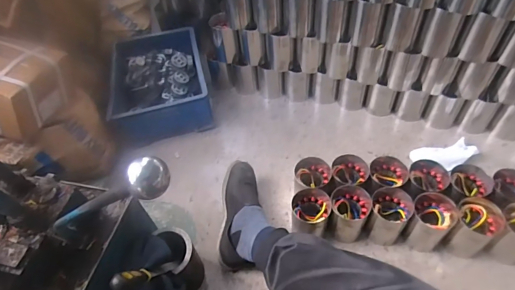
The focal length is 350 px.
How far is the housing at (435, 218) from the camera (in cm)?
86.6
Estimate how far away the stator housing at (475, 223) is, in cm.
83.8
